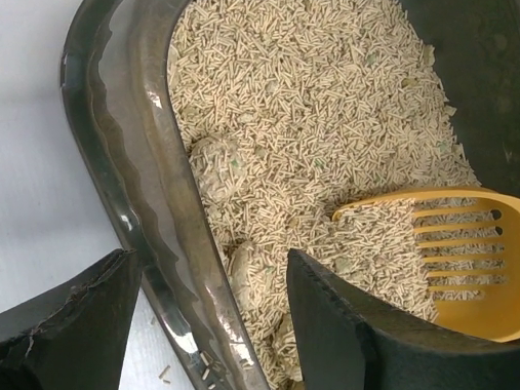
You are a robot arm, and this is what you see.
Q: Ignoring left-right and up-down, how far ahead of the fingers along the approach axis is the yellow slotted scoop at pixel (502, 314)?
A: About 30 mm along the axis.
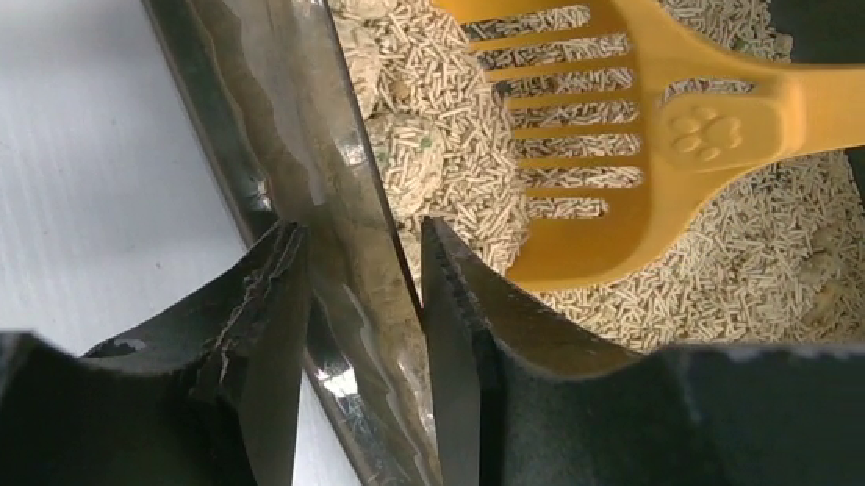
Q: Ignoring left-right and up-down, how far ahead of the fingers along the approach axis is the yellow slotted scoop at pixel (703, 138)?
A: About 26 mm along the axis.
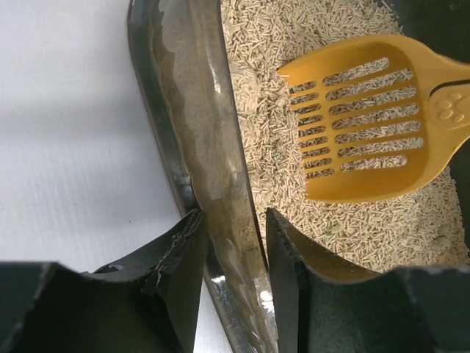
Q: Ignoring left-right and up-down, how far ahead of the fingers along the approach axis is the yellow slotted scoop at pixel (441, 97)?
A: About 51 mm along the axis.
